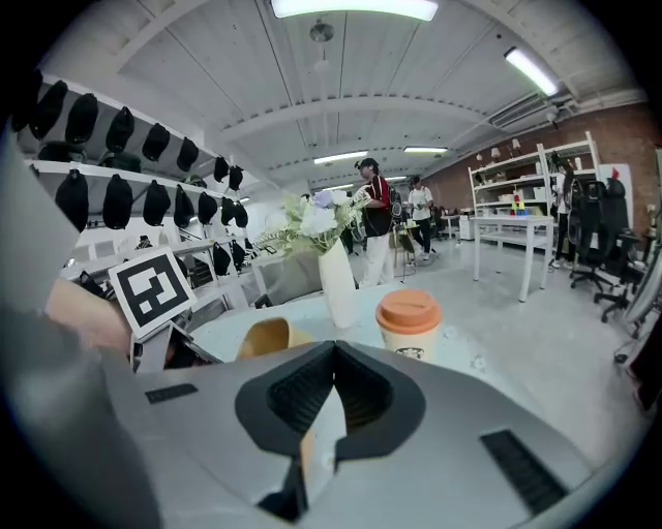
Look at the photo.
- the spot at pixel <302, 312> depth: 45 centimetres
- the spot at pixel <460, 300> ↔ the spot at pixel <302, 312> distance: 160 centimetres
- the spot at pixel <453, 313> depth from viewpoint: 116 centimetres
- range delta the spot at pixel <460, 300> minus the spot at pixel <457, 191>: -234 centimetres
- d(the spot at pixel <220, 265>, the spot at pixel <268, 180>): 377 centimetres
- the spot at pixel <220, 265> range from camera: 104 centimetres
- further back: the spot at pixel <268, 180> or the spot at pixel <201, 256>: the spot at pixel <268, 180>
